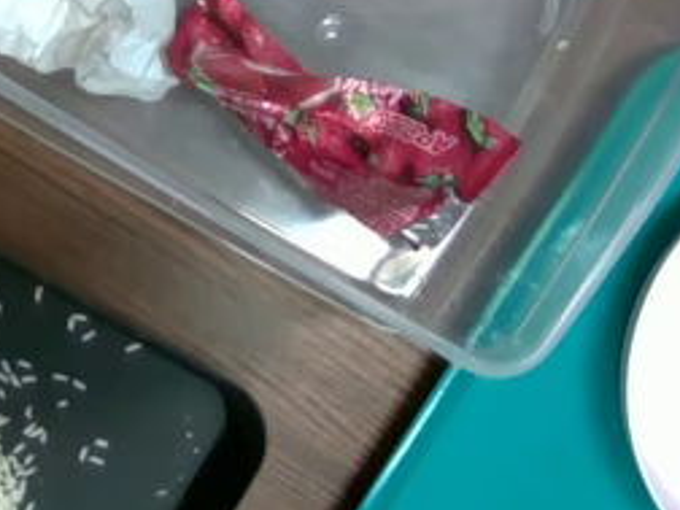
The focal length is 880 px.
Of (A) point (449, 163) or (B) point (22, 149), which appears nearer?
(A) point (449, 163)

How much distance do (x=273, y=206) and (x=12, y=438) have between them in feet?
0.47

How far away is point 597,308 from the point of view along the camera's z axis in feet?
1.29

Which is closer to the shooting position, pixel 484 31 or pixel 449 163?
pixel 449 163

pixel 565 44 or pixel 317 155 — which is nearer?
pixel 317 155

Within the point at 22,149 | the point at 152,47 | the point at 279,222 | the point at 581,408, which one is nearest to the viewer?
the point at 152,47

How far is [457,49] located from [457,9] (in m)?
0.02

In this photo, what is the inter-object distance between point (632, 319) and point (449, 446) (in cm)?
9.0

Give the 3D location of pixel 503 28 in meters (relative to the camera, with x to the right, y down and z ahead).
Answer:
(0.064, -0.092, 0.379)

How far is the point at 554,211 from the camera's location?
38.0 centimetres

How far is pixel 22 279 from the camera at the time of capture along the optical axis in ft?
1.10

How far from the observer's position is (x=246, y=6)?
351mm

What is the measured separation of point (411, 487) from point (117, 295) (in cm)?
14.8

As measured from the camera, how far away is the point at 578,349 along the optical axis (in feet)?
1.29

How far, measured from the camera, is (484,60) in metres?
0.38

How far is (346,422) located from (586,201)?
0.427 ft

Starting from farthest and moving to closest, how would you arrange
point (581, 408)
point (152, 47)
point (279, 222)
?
point (581, 408), point (279, 222), point (152, 47)

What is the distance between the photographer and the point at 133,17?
301 mm

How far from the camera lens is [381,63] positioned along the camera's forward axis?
36.7cm

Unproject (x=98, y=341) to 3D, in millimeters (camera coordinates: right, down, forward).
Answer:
(-98, 35, 343)

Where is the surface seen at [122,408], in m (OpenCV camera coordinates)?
(-0.089, 0.063, 0.347)

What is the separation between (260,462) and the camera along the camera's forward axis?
0.36 metres

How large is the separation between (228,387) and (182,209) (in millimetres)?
76
